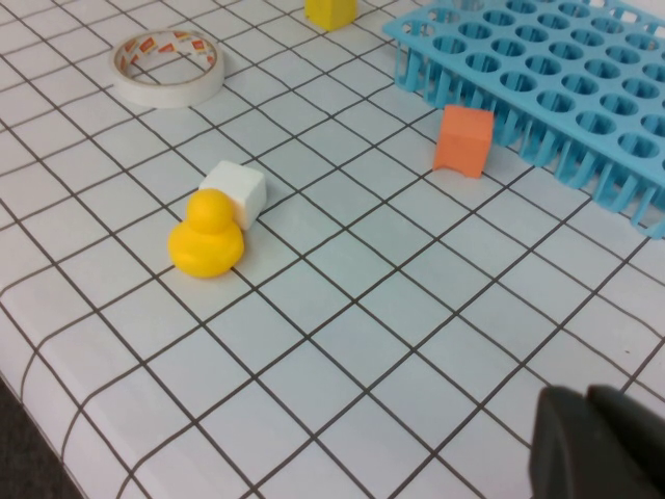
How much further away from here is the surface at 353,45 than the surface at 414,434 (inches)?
10.8 inches
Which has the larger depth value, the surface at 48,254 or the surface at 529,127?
the surface at 529,127
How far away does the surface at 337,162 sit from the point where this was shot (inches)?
18.9 inches
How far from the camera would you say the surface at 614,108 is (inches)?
18.1 inches
